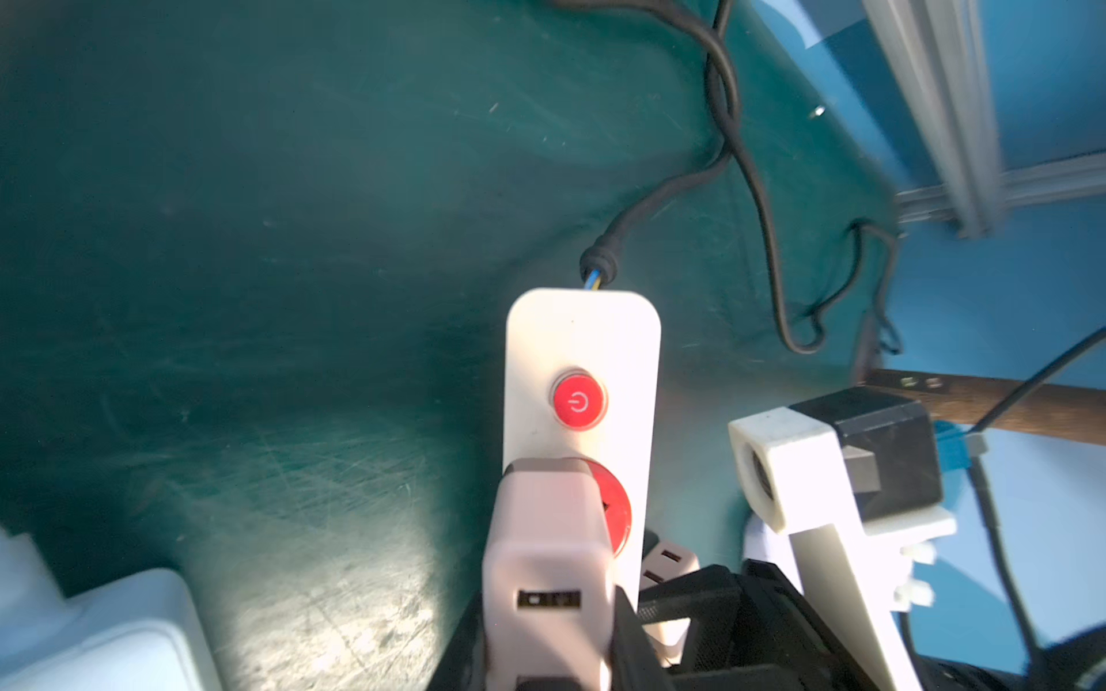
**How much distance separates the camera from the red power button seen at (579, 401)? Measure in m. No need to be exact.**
About 0.10 m.

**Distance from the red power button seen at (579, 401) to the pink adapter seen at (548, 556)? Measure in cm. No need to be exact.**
About 4 cm.

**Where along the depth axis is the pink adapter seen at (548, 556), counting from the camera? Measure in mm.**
About 66 mm.

